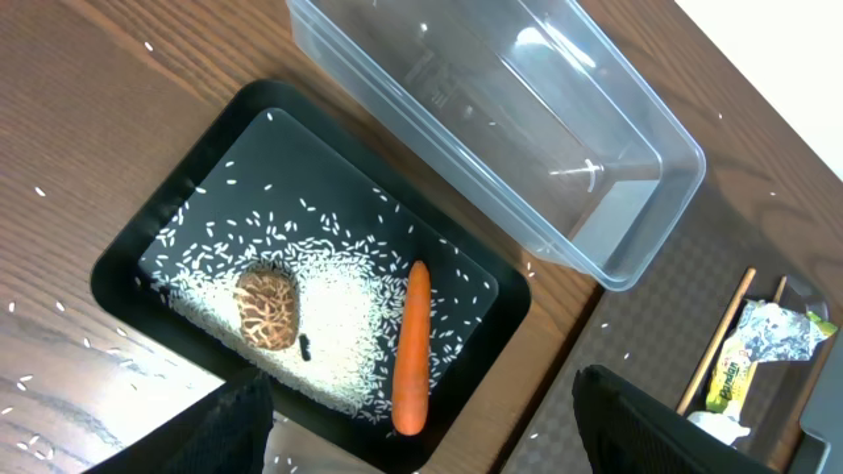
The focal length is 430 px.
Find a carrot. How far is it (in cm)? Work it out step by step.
Pixel: (411, 374)
Endpoints: (409, 435), (413, 266)
Size in pixels = sqrt((413 - 409)^2 + (435 - 266)^2) = 169 px
Physical size ≈ 13.5 cm
Depth = focal length * physical size / size in pixels = 430 * 13.5 / 169 = 34.3 cm
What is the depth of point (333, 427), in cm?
34.2
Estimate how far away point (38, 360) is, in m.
0.292
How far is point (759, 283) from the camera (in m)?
0.480
